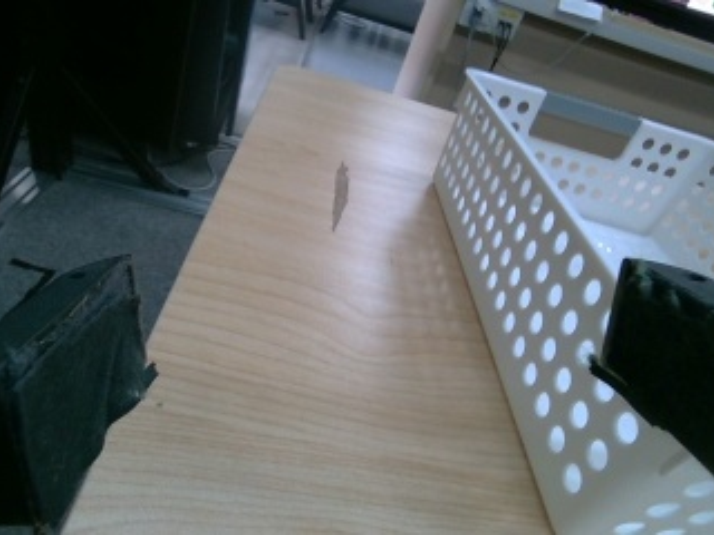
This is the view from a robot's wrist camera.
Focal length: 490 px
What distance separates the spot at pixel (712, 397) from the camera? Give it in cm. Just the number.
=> 7.5
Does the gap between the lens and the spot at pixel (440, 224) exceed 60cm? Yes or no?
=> no
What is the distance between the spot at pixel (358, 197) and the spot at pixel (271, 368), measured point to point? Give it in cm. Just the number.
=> 16.0
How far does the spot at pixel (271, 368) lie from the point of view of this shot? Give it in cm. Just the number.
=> 19.1
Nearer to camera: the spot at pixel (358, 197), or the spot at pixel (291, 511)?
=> spot at pixel (291, 511)
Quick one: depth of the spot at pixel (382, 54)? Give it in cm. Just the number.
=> 337.8
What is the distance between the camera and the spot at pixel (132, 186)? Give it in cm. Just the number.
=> 131.5
